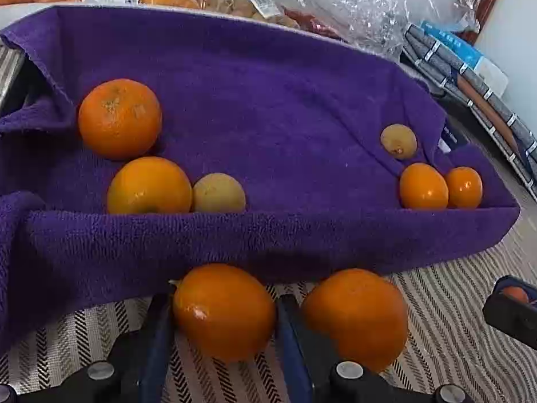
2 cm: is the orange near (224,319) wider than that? yes
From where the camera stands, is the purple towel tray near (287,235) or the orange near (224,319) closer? the orange
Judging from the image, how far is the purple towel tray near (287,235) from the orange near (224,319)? approximately 0.041 m
